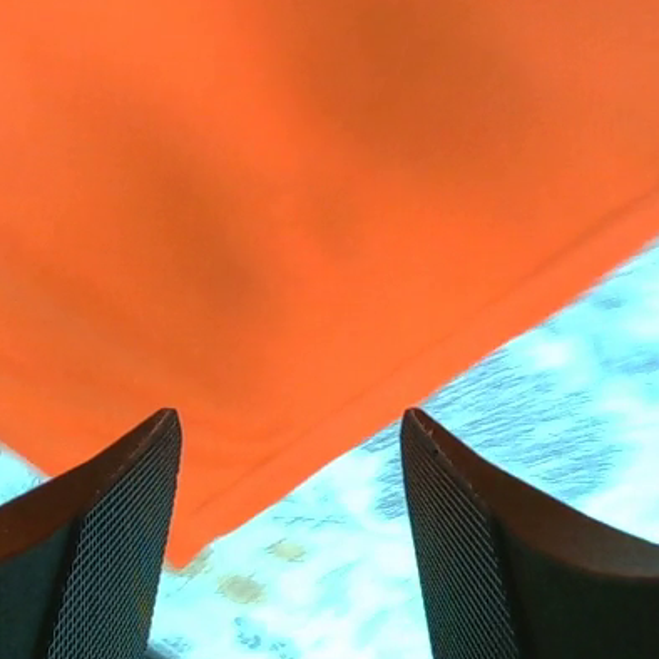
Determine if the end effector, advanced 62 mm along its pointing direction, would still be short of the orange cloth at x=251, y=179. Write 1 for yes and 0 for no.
1
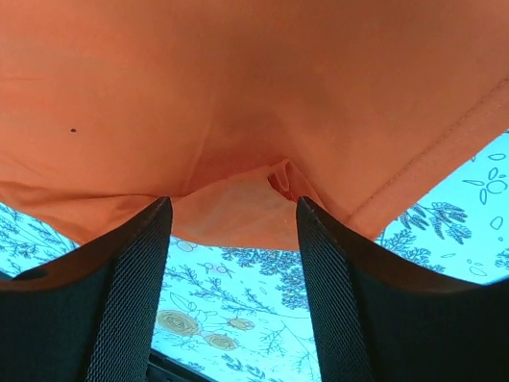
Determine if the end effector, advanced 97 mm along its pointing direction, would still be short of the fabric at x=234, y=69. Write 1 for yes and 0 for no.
0
